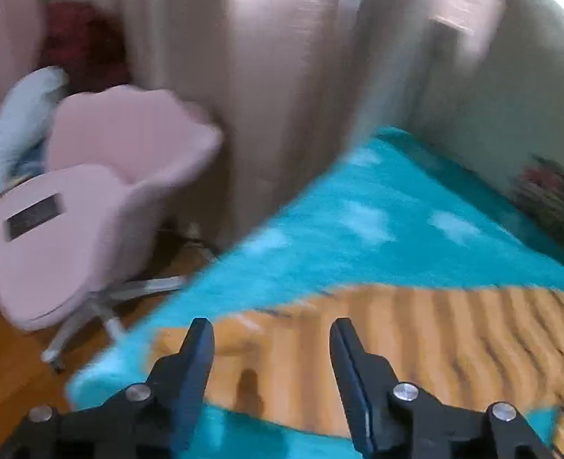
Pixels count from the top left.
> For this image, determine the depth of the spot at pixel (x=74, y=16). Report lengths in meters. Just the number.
0.742
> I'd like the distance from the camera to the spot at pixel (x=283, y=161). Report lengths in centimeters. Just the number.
60.7
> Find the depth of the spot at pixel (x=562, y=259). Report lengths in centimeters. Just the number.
32.9
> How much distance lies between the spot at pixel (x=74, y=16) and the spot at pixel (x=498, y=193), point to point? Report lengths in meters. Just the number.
1.159
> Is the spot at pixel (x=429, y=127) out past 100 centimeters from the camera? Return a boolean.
False
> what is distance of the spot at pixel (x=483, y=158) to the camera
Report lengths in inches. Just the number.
13.8
